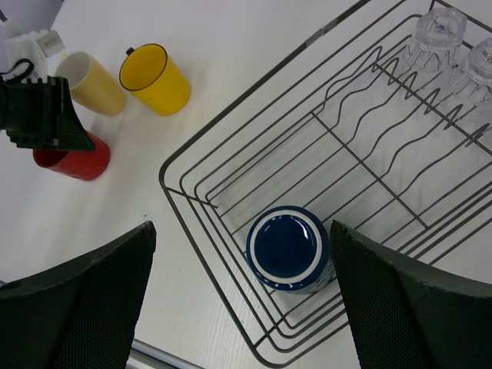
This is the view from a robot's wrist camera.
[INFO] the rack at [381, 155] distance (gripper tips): 31 cm
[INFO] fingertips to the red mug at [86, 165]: 45 cm
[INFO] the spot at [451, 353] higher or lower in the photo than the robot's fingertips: lower
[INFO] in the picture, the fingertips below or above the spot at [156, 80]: below
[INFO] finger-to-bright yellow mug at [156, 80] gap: 37 cm
